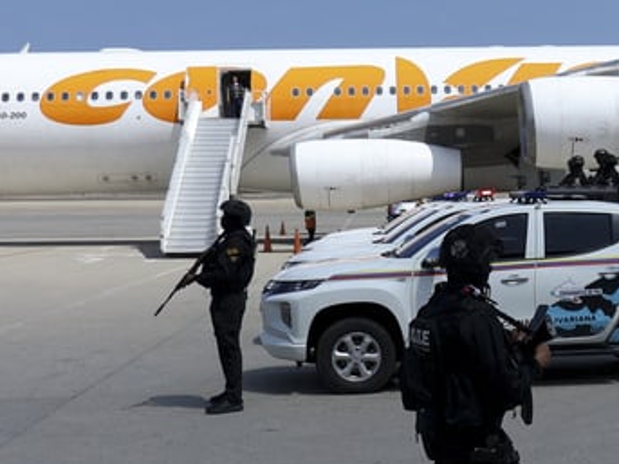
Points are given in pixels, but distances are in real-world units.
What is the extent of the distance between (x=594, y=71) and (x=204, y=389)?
13.2 metres

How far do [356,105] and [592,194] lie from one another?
14.9 m

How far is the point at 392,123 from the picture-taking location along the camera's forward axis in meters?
24.1

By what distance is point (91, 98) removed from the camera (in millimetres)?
27853

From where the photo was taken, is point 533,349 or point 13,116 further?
point 13,116

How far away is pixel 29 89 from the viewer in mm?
28257

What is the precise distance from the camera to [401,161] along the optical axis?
72.0 ft

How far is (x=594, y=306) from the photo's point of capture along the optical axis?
10.1m

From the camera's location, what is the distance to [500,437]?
15.8 feet

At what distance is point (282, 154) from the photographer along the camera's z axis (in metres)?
26.7

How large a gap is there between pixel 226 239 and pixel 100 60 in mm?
19549

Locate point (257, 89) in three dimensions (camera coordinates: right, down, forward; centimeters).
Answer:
(-114, -316, 2723)

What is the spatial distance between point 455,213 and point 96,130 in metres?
17.7

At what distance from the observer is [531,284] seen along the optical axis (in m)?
10.2

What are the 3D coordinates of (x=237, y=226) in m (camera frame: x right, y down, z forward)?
(-0.57, -0.05, 10.08)

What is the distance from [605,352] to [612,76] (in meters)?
10.9

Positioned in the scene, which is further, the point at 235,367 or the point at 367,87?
the point at 367,87

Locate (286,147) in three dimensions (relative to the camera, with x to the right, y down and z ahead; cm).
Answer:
(-49, -185, 2670)

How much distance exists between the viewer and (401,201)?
22623 millimetres

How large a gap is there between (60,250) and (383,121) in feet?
28.6

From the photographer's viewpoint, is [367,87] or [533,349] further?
[367,87]

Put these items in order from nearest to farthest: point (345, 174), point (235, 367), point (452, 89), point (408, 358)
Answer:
point (408, 358)
point (235, 367)
point (345, 174)
point (452, 89)

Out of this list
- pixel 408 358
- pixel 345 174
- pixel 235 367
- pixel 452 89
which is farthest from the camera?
pixel 452 89
